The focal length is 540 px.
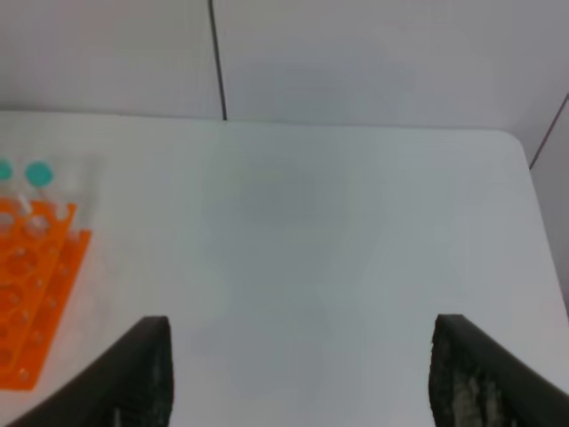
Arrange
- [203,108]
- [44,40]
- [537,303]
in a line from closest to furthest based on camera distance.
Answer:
1. [537,303]
2. [44,40]
3. [203,108]

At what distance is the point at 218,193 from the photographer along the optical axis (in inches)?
23.75

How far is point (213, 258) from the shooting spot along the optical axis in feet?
1.813

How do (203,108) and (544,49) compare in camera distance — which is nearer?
(544,49)

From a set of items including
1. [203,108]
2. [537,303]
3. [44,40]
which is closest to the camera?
[537,303]

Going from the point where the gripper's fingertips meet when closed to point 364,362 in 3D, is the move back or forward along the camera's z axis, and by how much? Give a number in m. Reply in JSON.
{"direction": "forward", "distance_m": 0.370}

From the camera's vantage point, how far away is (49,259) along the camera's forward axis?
0.494 meters

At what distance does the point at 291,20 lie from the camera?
1.806 ft

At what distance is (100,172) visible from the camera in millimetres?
617

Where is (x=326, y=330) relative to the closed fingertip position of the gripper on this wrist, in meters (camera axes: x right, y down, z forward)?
(0.035, 0.079, 0.388)

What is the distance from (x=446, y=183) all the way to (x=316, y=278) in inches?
7.87

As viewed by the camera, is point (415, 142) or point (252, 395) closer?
point (252, 395)

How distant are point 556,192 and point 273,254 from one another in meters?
0.418

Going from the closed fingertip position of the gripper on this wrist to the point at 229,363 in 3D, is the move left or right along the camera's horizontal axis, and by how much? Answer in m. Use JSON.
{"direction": "left", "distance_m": 0.054}

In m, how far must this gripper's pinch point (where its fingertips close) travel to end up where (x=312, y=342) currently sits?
0.391

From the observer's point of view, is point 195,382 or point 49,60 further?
point 49,60

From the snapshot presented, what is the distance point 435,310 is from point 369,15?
0.972 feet

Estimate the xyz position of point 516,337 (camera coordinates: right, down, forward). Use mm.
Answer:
(214, 115, 510)

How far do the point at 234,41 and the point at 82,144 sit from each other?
0.725 ft

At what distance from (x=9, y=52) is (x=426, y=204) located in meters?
0.493

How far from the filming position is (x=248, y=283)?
0.536 m

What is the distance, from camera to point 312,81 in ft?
2.012

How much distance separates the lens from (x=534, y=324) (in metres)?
0.519

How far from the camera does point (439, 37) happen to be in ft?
1.835

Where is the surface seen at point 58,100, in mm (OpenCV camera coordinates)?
(-277, -138, 664)

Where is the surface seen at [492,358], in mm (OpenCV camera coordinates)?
(36, 25, 97)

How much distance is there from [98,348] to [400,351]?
0.274 meters
